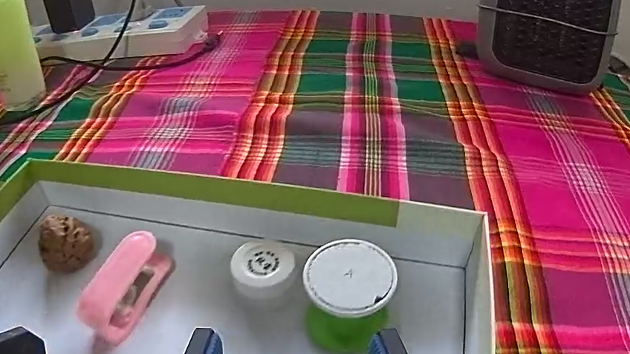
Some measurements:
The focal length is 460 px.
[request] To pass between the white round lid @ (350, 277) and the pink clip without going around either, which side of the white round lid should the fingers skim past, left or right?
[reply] left
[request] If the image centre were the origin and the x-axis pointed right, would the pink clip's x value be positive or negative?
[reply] negative
